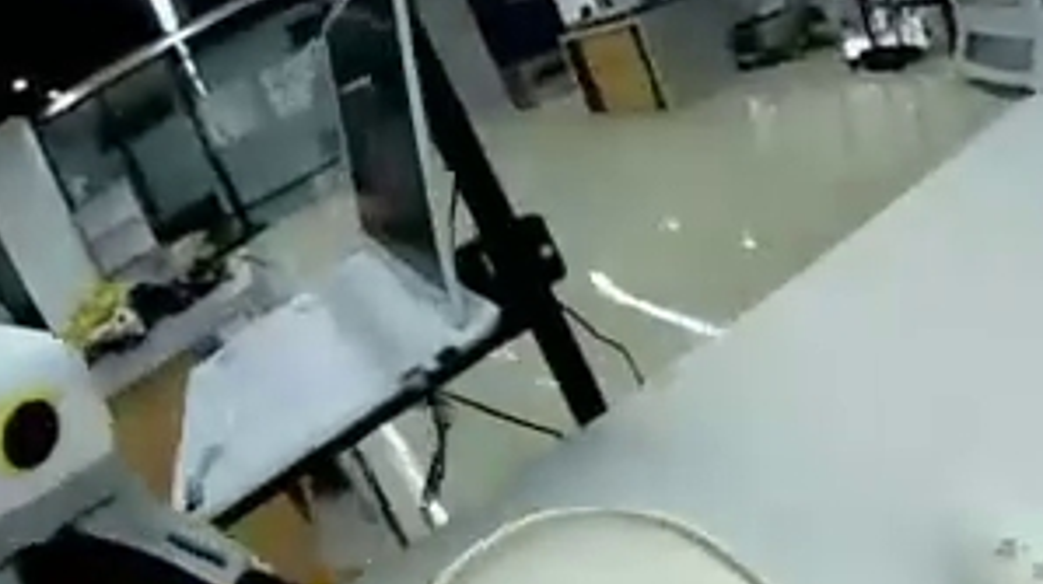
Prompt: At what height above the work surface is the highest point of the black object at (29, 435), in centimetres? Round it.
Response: ~30cm

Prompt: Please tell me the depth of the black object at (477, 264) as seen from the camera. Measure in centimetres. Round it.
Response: ~63cm

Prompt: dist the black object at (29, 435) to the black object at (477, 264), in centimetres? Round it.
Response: ~48cm

